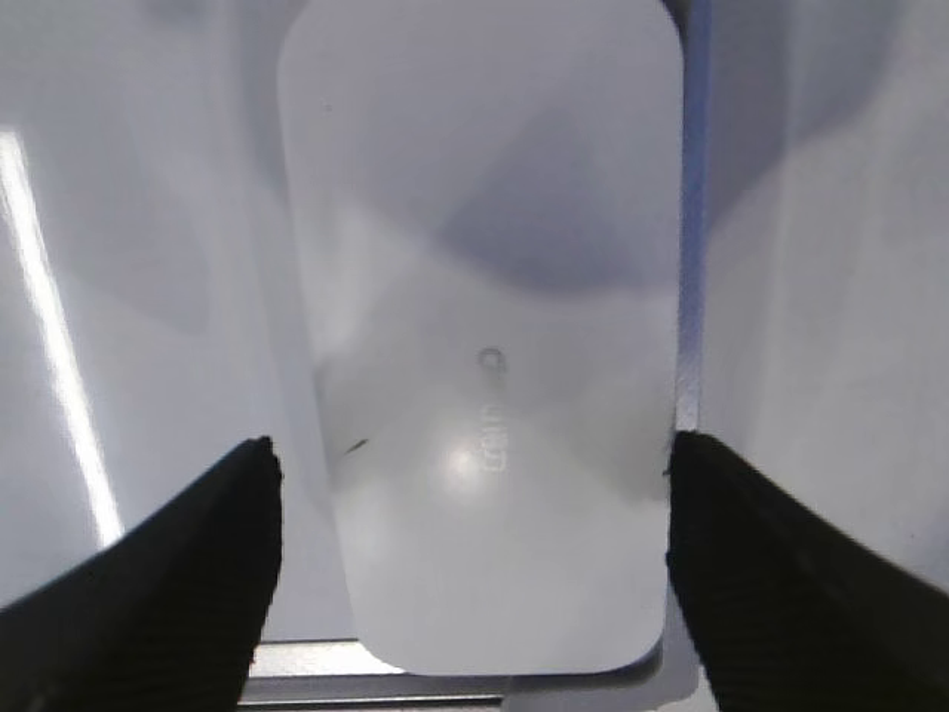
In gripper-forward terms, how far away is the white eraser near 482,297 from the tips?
0.8 cm

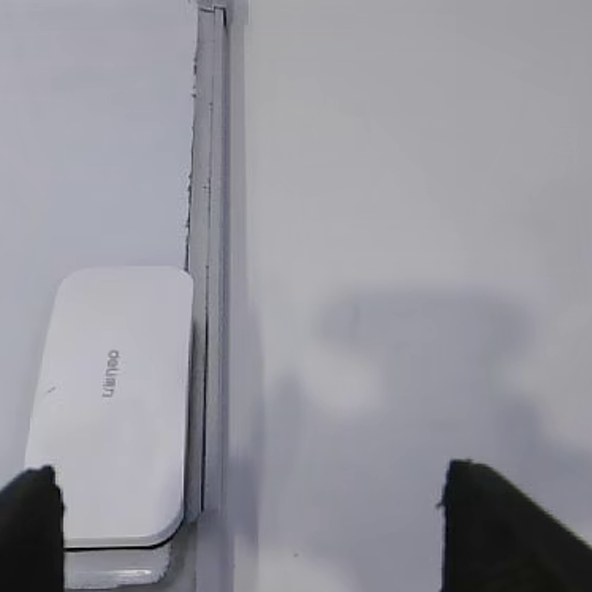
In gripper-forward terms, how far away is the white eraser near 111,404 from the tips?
17.3 cm

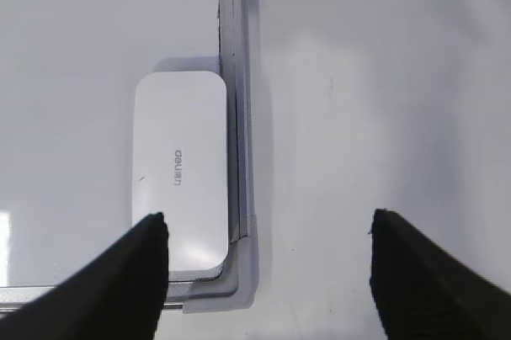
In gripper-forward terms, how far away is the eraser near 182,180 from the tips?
13.6 cm

